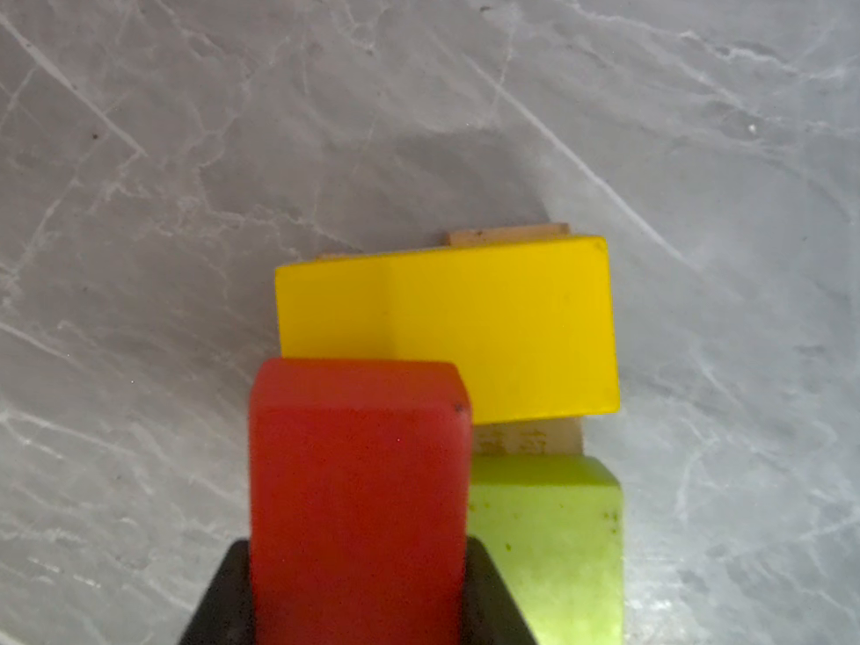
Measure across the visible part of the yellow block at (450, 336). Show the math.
True size ~ 6.0 cm
Opposite edges: (282, 352), (612, 322)
Apparent size = sqrt((612 - 282)**2 + (352 - 322)**2) = 331 px
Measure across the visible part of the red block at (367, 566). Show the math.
True size ~ 2.8 cm
Opposite edges: (251, 566), (462, 566)
Apparent size = 462 - 251 = 211 px
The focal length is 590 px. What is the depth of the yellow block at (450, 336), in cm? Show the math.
Distance from the camera = focal length * true size / apparent size = 590 * 6.0 / 331 = 10.7 cm
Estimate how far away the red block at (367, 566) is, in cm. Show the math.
Distance from the camera = focal length * true size / apparent size = 590 * 2.8 / 211 = 7.8 cm
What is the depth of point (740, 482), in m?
0.13
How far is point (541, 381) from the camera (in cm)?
10.7
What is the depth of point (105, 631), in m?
0.14
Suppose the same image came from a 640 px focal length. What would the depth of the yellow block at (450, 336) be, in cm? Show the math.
Distance from the camera = focal length * true size / apparent size = 640 * 6.0 / 331 = 11.6 cm
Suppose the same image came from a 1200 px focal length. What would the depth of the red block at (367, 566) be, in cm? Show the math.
Distance from the camera = focal length * true size / apparent size = 1200 * 2.8 / 211 = 15.9 cm
